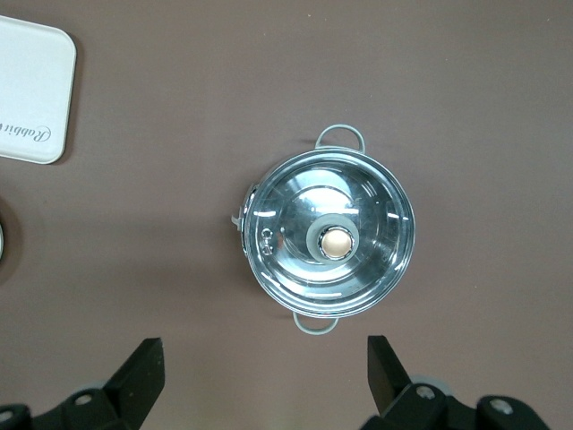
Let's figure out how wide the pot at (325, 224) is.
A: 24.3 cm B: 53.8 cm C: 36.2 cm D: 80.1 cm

A

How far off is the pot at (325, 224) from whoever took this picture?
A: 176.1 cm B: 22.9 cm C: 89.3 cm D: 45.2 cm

D

